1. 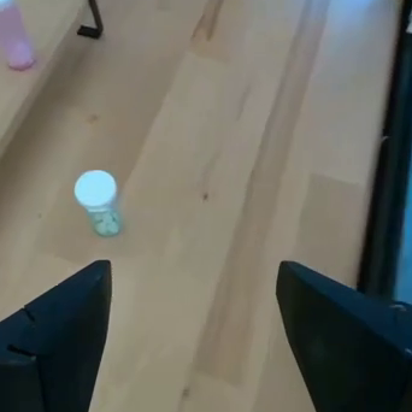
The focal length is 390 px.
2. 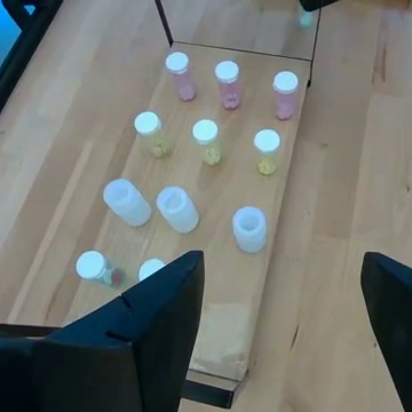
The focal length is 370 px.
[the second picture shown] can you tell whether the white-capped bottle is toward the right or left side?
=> left
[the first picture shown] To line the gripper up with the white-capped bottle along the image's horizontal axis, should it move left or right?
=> left
